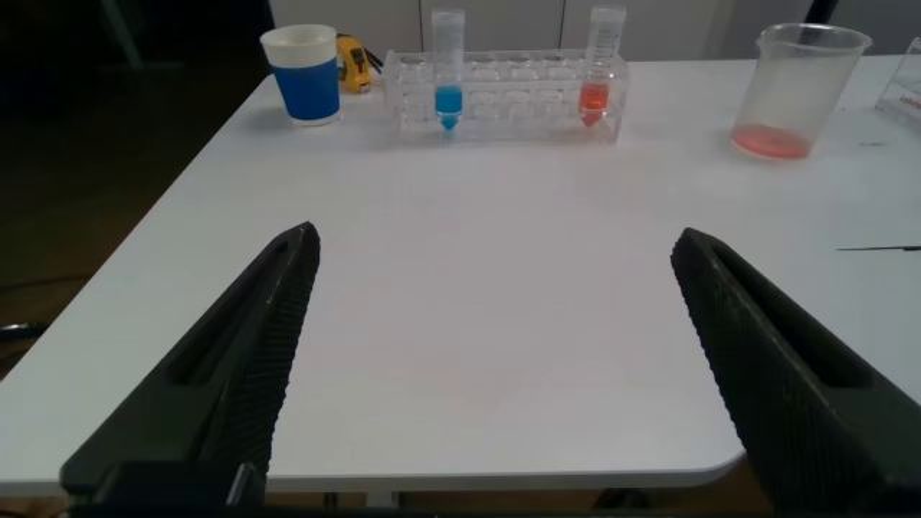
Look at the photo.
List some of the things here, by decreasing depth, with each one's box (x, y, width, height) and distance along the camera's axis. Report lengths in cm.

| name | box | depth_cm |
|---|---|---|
| yellow tape measure | [337, 35, 43, 59] | 58.1 |
| blue and white paper cup | [260, 24, 80, 101] | 47.1 |
| clear test tube rack | [383, 49, 246, 95] | 45.7 |
| tube with blue liquid | [432, 9, 33, 122] | 43.3 |
| tube with red liquid | [579, 6, 47, 121] | 41.6 |
| clear plastic cup | [731, 23, 141, 137] | 39.5 |

